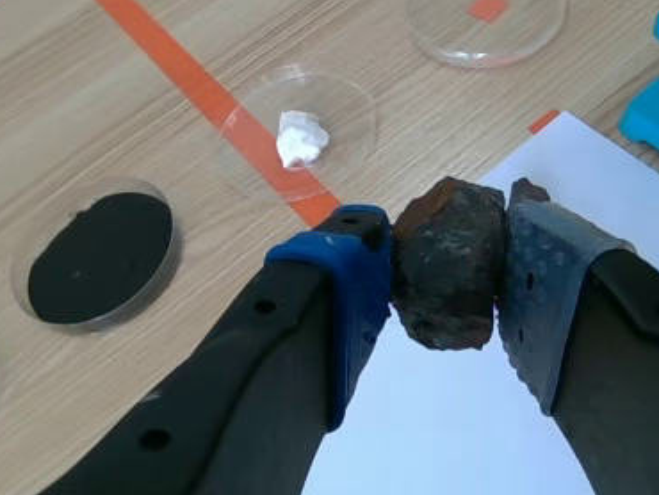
Input: What's the depth of the spot at 219,380 in this frame? Give it in mm. A rough figure will do. Reply in plain English.
Output: About 87 mm from the camera.
Input: how far is it the spot at 244,348 to the spot at 387,488
Give it in mm. A rough figure will do. Reply in plain English.
Output: About 203 mm, straight-line.
Input: How far is the spot at 460,412 from where the picture was taken? Give it in mm. A rough figure will do. Reply in plain English.
Output: 284 mm, roughly.
Input: For the spot at 613,413 and the spot at 221,442, how much farther from the camera is the first? Give it in mm. A rough figure will do. Reply in plain English.
Output: The spot at 613,413 is 23 mm farther back.
Input: Work out how far the spot at 387,488 is from the camera's viewpoint. Give it in mm. A rough figure will do. Reply in plain English.
Output: Roughly 276 mm.
Input: distance camera the spot at 282,324
Give it in mm. A rough figure will do. Reply in plain English.
Output: Approximately 99 mm.
Input: What's the camera's distance to the spot at 244,348? Give it in mm. A rough figure will do. Reply in plain English.
Output: That's 93 mm.
